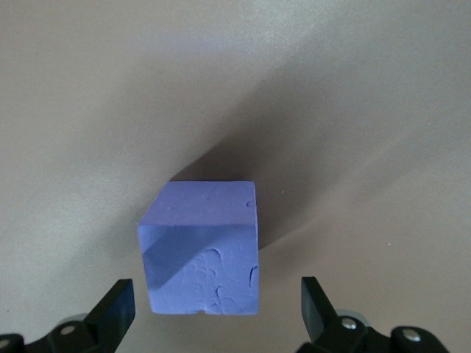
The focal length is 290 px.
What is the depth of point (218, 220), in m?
0.149
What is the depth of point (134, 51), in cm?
16.8
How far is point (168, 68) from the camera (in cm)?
17.0
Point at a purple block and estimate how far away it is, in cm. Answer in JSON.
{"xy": [199, 229], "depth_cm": 14.6}
